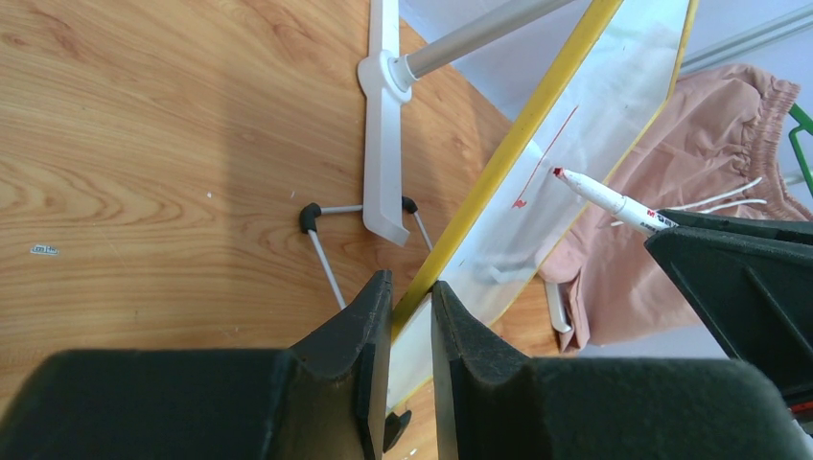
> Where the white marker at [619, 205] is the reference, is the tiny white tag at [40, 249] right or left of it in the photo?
Left.
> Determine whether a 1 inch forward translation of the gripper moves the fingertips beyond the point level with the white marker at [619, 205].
Nope.
